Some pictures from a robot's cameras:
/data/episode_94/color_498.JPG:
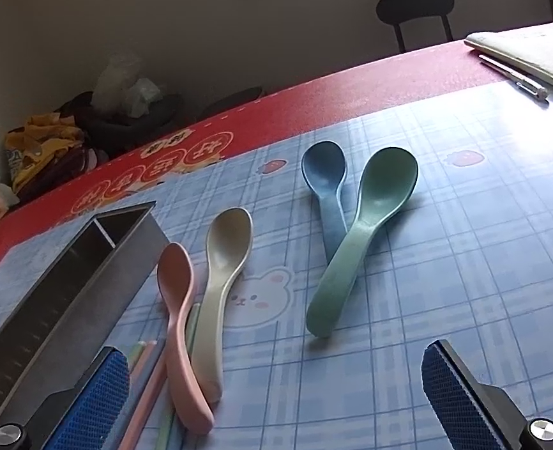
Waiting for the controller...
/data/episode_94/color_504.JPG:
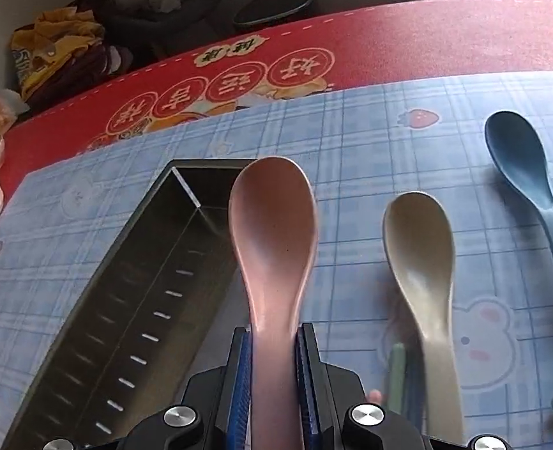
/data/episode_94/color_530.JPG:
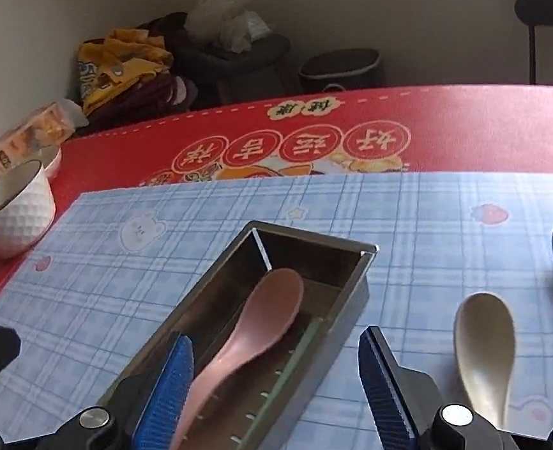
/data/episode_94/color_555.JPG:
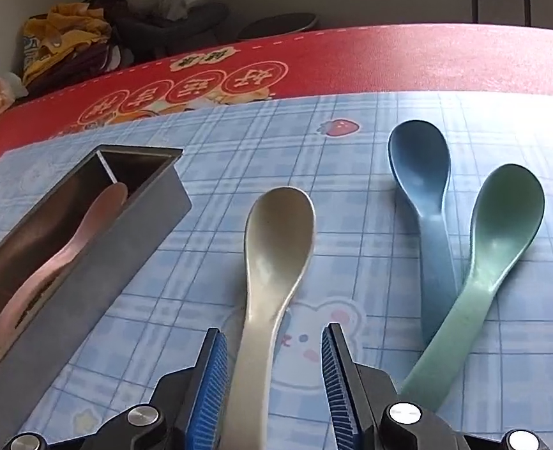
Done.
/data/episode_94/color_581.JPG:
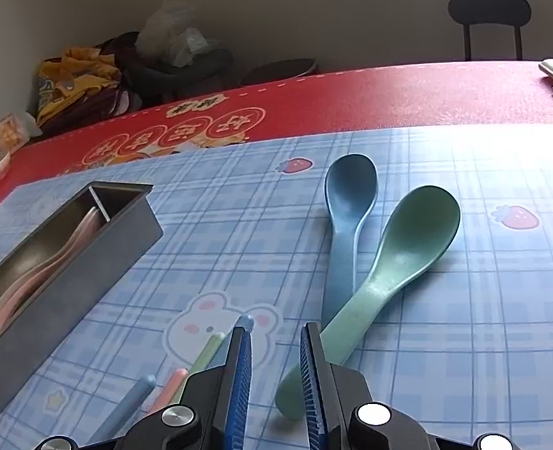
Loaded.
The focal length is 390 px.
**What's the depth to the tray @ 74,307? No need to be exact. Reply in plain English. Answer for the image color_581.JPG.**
It's roughly 23 centimetres from the lens.

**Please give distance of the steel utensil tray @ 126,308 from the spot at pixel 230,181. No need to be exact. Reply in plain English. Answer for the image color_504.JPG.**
It's about 10 centimetres.

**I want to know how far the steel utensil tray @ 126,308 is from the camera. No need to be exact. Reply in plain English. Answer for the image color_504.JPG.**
Roughly 23 centimetres.

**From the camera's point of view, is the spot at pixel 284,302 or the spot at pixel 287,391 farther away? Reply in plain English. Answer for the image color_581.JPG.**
It's the spot at pixel 284,302.

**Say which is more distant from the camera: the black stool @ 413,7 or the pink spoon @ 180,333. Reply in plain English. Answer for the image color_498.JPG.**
That's the black stool.

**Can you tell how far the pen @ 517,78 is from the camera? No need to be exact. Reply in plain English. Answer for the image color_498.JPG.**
Its depth is about 33 centimetres.

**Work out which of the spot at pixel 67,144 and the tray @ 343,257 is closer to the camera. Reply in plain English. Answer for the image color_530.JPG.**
The tray @ 343,257 is closest.

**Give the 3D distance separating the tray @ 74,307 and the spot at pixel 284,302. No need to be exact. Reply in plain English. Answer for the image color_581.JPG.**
14 centimetres

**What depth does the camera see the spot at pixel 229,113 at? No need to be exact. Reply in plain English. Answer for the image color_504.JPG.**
I'd say 36 centimetres.

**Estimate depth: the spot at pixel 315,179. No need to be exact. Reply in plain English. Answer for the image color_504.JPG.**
The spot at pixel 315,179 sits about 27 centimetres away.

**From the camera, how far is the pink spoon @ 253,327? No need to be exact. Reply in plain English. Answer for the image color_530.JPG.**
About 24 centimetres from the camera.

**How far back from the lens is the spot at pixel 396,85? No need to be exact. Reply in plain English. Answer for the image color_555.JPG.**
Estimated at 32 centimetres.

